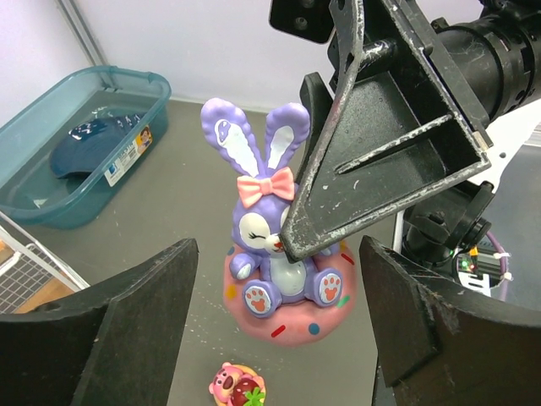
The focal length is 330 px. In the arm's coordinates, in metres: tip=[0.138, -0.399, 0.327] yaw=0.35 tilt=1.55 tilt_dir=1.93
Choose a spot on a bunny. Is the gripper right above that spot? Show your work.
Bunny: at (265, 182)
Spot straight below the gripper: (276, 246)
Gap right in the image ~ -0.001 m
Gap up in the image ~ 0.008 m
Image right, in the arm's axes = (cos(yaw), sin(yaw)) = (cos(0.35), sin(0.35)) = (0.939, 0.343)
Image up, in the arm's axes = (-sin(yaw), cos(yaw)) = (-0.343, 0.939)
Move = gap right * image right + gap up * image up = -0.001 * (0.939, 0.343) + 0.008 * (-0.343, 0.939) = (-0.004, 0.007) m
Target = tip + move = (0.138, -0.399) + (-0.004, 0.007) = (0.134, -0.392) m
Distance to move = sqrt((-0.004)**2 + 0.007**2) = 0.008 m
Lined up (within 0.02 m)? 0.008 < 0.02, so yes
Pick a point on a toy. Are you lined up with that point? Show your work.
Toy: at (235, 386)
Spot straight below the gripper: (276, 246)
Gap right in the image ~ -0.067 m
Gap up in the image ~ -0.011 m
Image right, in the arm's axes = (cos(yaw), sin(yaw)) = (cos(0.35), sin(0.35)) = (0.939, 0.343)
Image up, in the arm's axes = (-sin(yaw), cos(yaw)) = (-0.343, 0.939)
Move = gap right * image right + gap up * image up = -0.067 * (0.939, 0.343) + (-0.011) * (-0.343, 0.939) = (-0.059, -0.033) m
Target = tip + move = (0.138, -0.399) + (-0.059, -0.033) = (0.079, -0.432) m
Distance to move = sqrt((-0.059)**2 + (-0.033)**2) = 0.068 m
Lined up (within 0.02 m)? 0.068 >= 0.02, so no
